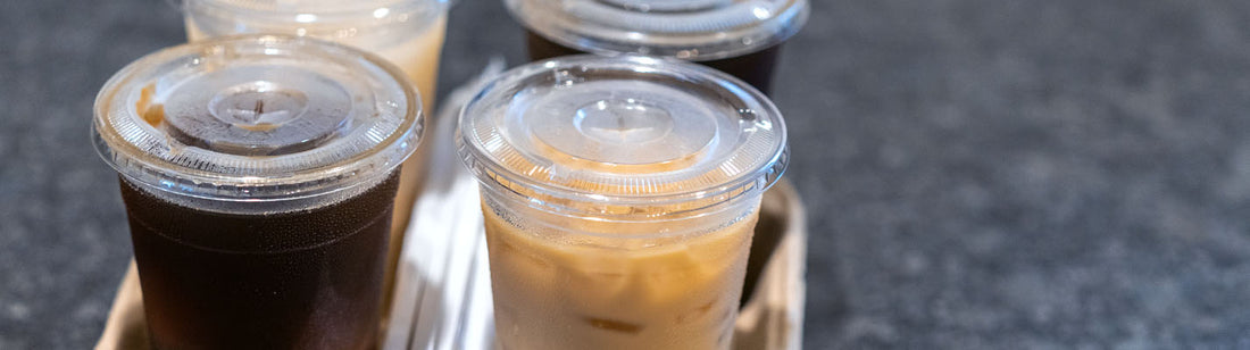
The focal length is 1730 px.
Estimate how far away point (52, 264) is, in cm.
76.8
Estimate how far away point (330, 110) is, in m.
0.534
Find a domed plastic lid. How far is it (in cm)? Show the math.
Position in the image: (257, 121)
Endpoints: (94, 123), (419, 117)
Size in the image = √((419 − 94)² + (123 − 117)²) = 325 px
True size ≈ 9.9 cm
Distance from the camera = focal length × true size / size in the image = 1730 × 9.9 / 325 = 52.7 cm
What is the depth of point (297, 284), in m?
0.531
